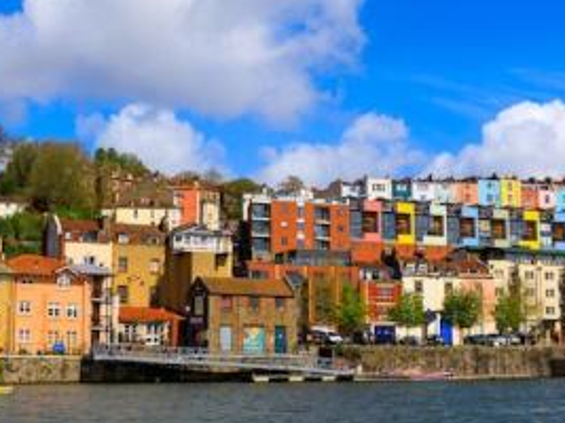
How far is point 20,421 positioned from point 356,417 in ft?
46.8

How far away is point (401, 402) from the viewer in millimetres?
66629

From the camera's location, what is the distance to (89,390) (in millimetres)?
74174

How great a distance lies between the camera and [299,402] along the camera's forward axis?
6522 centimetres

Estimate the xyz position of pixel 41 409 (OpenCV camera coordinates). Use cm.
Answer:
(-1054, 864, 5709)

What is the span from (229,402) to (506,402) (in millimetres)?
14601

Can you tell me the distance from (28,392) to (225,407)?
52.4ft

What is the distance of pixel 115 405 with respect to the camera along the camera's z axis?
60208 millimetres

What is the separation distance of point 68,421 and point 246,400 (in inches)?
668

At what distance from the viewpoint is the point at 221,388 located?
3128 inches

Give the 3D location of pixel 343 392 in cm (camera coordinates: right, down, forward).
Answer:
(359, 1063, 7731)

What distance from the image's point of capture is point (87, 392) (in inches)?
2815

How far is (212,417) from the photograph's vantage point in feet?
175

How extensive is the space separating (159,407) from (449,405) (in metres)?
15.1

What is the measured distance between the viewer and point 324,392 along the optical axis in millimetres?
77149

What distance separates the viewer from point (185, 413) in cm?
5538

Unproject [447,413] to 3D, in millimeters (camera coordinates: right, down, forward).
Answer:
(7323, 8984, 58637)
